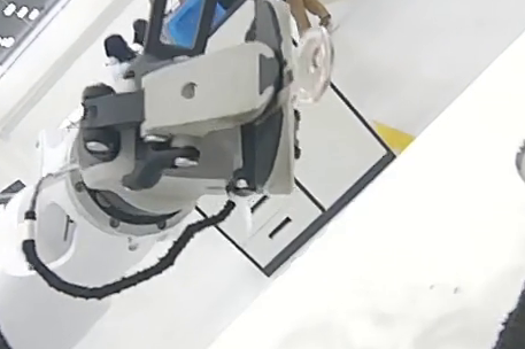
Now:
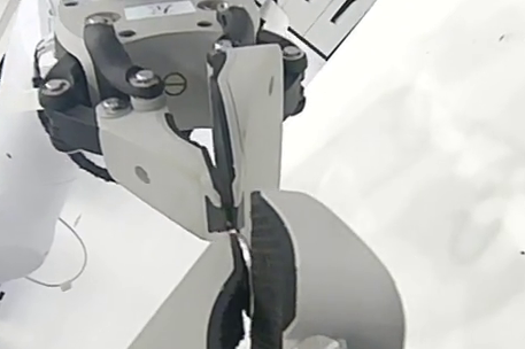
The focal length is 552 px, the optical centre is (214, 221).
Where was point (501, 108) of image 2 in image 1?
out of view
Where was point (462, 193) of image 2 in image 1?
out of view
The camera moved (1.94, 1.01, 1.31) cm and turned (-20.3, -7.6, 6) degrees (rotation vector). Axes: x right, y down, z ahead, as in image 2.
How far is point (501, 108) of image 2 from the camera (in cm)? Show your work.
Match in image 1: out of view, so can't triangulate
Estimated depth ≈ 30.7 cm
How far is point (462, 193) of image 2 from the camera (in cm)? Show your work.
Match in image 1: out of view, so can't triangulate
Estimated depth ≈ 30.0 cm
